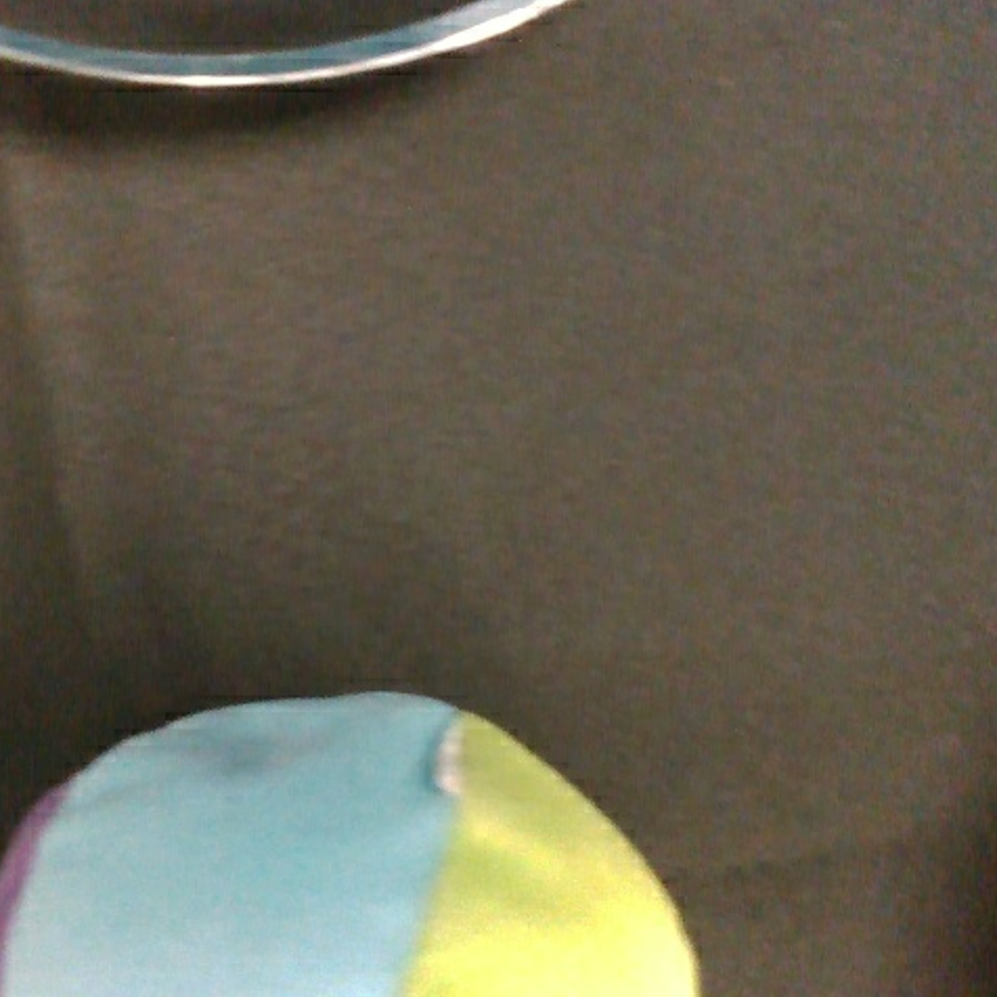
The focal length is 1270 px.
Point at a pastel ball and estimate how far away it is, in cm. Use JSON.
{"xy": [336, 851], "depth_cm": 15.3}
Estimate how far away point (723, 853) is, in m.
0.233
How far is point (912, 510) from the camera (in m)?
0.232
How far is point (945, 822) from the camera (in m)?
0.232
